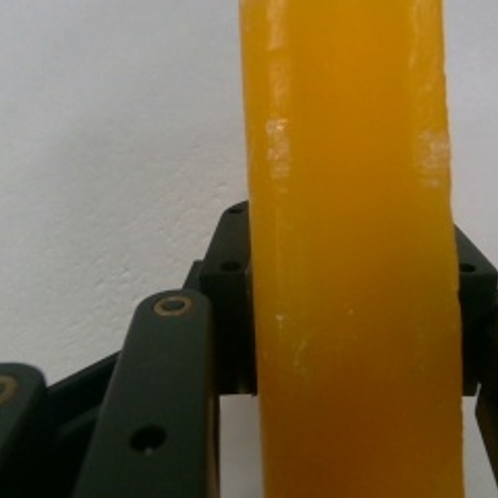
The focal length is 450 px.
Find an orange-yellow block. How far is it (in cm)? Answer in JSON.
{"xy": [353, 252], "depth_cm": 7.4}
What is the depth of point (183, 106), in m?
0.148
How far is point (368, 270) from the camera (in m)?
0.074
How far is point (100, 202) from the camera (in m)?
0.144
